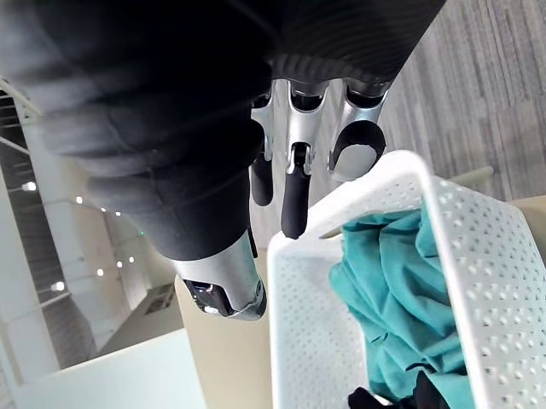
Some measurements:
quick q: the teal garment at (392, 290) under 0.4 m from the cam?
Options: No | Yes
Yes
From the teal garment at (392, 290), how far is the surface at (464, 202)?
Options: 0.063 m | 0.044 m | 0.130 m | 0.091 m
0.091 m
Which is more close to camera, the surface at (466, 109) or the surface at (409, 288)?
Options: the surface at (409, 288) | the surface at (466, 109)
the surface at (409, 288)
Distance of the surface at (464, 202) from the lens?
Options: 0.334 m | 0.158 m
0.158 m
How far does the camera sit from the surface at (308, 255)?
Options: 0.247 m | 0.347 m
0.347 m
